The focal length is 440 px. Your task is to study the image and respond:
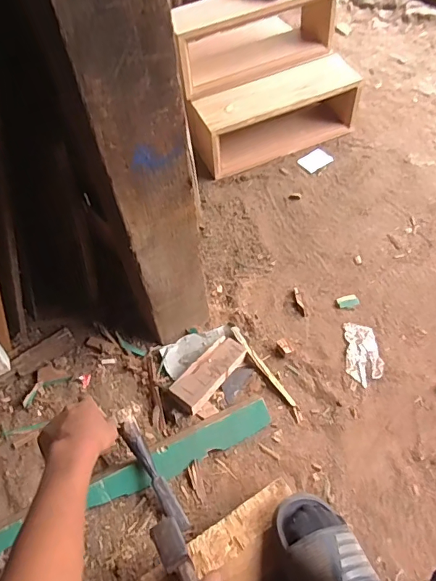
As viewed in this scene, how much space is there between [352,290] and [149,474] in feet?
1.77

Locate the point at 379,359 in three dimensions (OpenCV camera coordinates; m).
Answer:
(0.300, 0.129, 0.831)

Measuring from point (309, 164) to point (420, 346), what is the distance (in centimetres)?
55.8

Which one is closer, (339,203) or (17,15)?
(17,15)

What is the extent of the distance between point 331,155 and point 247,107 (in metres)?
0.26

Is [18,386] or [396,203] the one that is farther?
[396,203]

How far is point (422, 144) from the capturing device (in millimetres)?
1176

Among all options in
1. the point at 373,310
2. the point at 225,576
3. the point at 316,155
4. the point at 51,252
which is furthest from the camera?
the point at 316,155

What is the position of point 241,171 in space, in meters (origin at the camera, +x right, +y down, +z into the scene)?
(0.061, -0.307, 1.174)

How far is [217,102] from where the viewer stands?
1.10 m

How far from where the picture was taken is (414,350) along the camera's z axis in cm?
84.3

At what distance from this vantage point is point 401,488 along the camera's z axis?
68.8 cm

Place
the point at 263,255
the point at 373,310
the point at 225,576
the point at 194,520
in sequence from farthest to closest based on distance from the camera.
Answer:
the point at 263,255, the point at 373,310, the point at 194,520, the point at 225,576

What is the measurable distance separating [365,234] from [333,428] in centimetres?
46.9

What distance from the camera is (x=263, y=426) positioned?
0.75 meters

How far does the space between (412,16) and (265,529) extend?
1697 millimetres

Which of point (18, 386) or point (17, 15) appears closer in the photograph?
point (17, 15)

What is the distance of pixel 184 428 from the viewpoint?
0.76m

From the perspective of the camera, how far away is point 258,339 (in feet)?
2.87

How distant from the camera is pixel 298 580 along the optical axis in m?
0.58

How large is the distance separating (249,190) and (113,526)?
817 millimetres

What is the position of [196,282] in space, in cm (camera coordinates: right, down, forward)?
(-3.8, -1.4, 78.6)

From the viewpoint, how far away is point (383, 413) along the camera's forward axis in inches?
30.26
